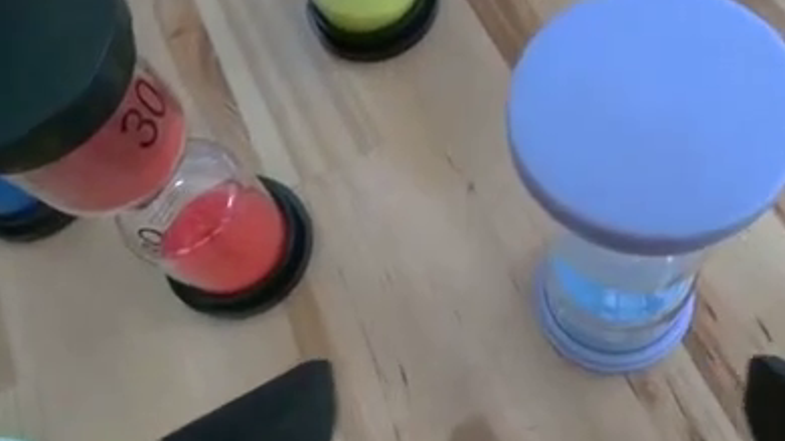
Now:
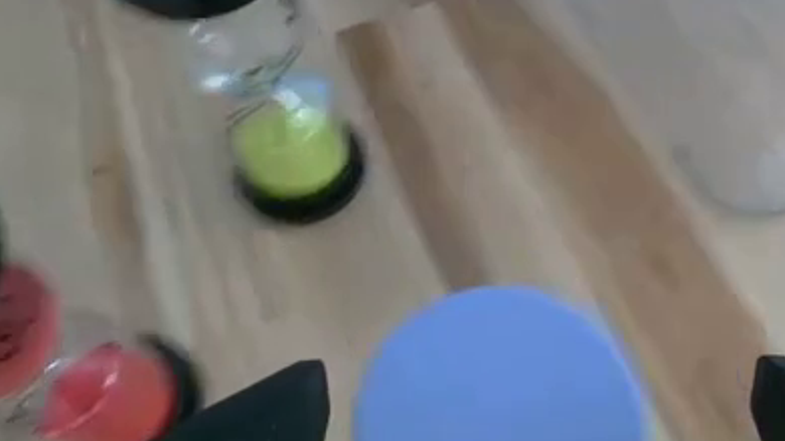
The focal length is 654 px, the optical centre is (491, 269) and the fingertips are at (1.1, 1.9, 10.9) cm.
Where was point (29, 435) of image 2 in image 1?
[157, 254]
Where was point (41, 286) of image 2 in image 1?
[165, 97]
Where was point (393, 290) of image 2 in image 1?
[483, 116]
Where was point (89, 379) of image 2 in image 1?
[210, 201]
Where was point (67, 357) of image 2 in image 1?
[188, 179]
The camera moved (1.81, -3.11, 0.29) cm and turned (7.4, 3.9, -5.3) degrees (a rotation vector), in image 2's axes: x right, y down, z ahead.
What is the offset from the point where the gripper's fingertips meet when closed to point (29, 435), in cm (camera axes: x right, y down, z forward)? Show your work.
Match in image 1: (157, 254)
Lens distortion: small
Corrected for the turn = (157, 254) rotated by (-7.4, -3.9, 5.3) degrees = (97, 305)
Parallax in y = 305 − 435 = -130 px
Pixels from centre = 305 − 269 = 36 px
Depth = (focal length × move down − pixels from centre × move ahead) / parallax = (654 × (-3.11) − 36 × 0.29) / (-130) = (-2033.94 − 10.44) / (-130) = -2044.38 / (-130) = 15.7 cm
Right of the camera ≈ -11.3 cm
Down from the camera ≈ 4.1 cm
Offset = (right, down, depth) − fingertips = (-11.3, 4.1, 15.7) − (1.1, 1.9, 10.9) = (-12.4, 2.2, 4.8) cm
If I closed now, would that point be between the fingertips? no
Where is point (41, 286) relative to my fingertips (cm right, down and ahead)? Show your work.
Match in image 1: (165, 97)
Lens distortion: small
Corrected for the turn = (165, 97) rotated by (-7.4, -3.9, 5.3) degrees = (132, 149)
Parallax in y = 149 − 286 = -137 px
Pixels from centre = 149 − 269 = -120 px
Depth = (focal length × move down − pixels from centre × move ahead) / parallax = (654 × (-3.11) − (-120) × 0.29) / (-137) = (-2033.94 − (-34.8)) / (-137) = -1999.14 / (-137) = 14.6 cm
Right of the camera ≈ -10.2 cm
Down from the camera ≈ 0.4 cm
Offset = (right, down, depth) − fingertips = (-10.2, 0.4, 14.6) − (1.1, 1.9, 10.9) = (-11.3, -1.5, 3.7) cm
If I closed now, would that point be between the fingertips? no
